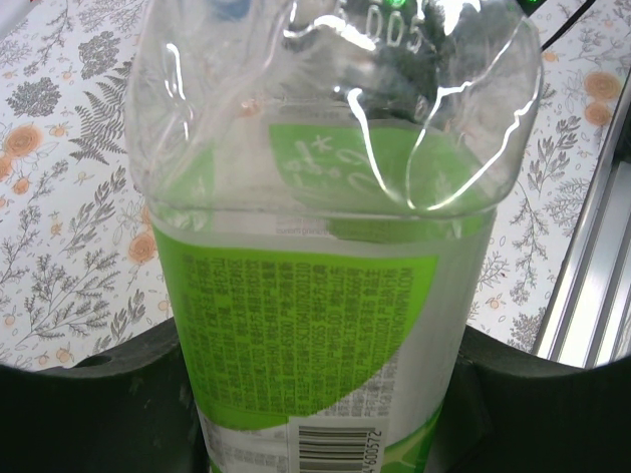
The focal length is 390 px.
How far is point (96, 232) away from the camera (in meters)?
0.40

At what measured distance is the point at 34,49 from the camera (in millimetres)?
485

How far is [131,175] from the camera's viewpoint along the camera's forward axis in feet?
1.38

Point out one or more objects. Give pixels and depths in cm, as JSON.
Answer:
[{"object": "green-tinted bottle", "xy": [317, 318], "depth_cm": 6.3}]

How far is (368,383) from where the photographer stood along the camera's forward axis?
6.8 cm

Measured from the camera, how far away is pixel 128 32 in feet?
1.61

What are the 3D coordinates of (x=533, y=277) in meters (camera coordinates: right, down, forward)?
(0.208, 0.039, 0.373)

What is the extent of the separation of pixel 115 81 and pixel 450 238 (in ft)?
1.69

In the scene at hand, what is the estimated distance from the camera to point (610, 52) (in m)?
0.46

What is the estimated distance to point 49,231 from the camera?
15.82 inches

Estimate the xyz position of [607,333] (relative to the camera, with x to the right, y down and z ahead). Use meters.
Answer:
(0.265, 0.088, 0.355)

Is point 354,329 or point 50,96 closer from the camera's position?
point 354,329

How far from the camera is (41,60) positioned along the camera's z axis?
0.48 m

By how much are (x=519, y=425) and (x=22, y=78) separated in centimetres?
60.6

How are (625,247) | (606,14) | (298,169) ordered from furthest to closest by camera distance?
(606,14), (625,247), (298,169)

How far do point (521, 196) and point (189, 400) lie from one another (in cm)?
40.4

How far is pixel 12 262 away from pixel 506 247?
494mm
